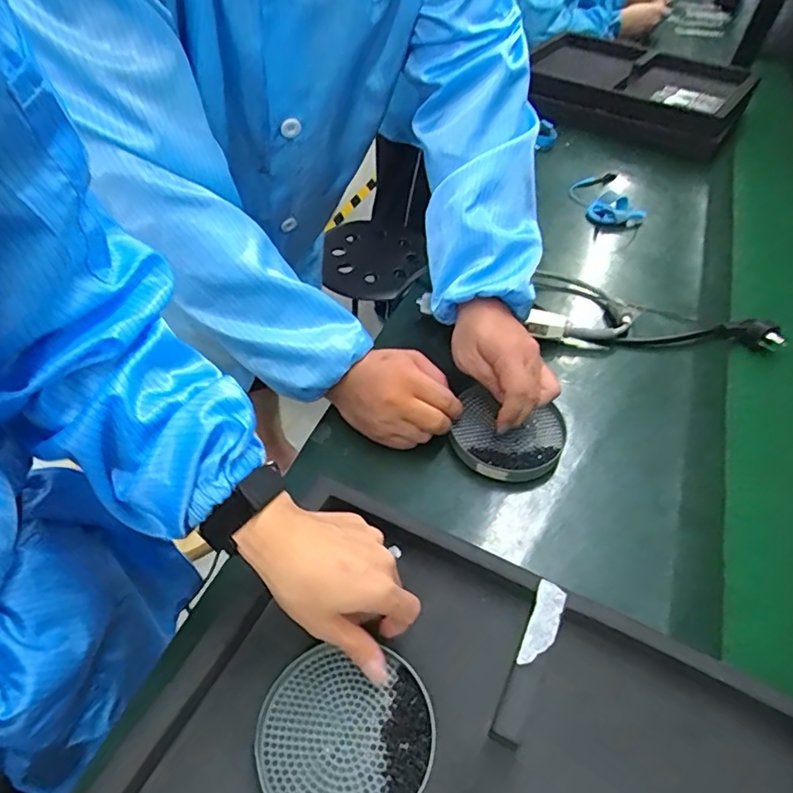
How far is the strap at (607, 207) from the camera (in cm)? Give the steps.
Endpoints: (590, 176), (624, 232)
Physical size ≈ 10.2 cm
Size in pixels = √((624 − 590)² + (232 − 176)²) = 66 px
Focal length ≈ 540 px
Depth = focal length × physical size / size in pixels = 540 × 10.2 / 66 = 83.5 cm
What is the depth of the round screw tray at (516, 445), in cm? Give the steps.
Endpoints: (453, 424), (562, 451)
Physical size ≈ 11.1 cm
Size in pixels = √((562 − 453)² + (451 − 424)²) = 112 px
Depth = focal length × physical size / size in pixels = 540 × 11.1 / 112 = 53.5 cm
